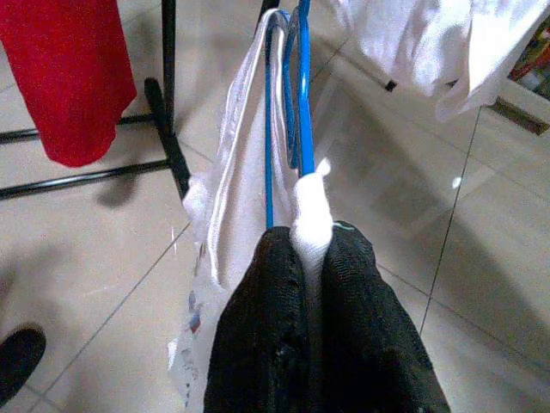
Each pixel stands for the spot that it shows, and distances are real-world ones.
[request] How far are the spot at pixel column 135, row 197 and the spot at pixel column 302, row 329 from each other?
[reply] About 82.6 centimeters.
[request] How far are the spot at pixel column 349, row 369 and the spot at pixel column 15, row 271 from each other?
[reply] About 79.3 centimeters.
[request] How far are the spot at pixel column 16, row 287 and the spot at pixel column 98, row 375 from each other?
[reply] About 22.6 centimeters.
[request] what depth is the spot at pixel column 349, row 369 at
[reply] About 6.0 centimeters.
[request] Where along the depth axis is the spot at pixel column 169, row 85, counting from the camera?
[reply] About 75.3 centimeters.
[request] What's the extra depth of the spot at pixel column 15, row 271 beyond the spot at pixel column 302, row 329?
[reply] About 60.1 centimeters.
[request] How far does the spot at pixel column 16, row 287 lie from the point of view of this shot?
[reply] About 64.6 centimeters.
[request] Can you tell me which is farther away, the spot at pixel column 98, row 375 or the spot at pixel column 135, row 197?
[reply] The spot at pixel column 135, row 197.
